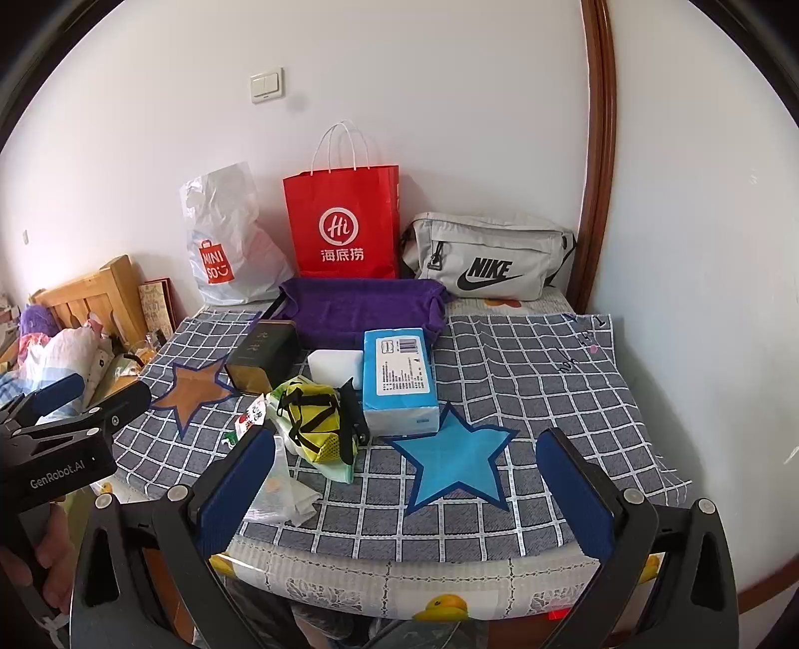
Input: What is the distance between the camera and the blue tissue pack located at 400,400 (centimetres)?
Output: 35.4 cm
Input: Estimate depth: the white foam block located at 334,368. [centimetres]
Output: 41.8 cm
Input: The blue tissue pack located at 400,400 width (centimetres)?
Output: 8.8 cm
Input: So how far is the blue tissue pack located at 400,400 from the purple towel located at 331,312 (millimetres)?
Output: 319 mm
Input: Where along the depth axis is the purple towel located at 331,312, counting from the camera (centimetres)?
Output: 60.8 cm
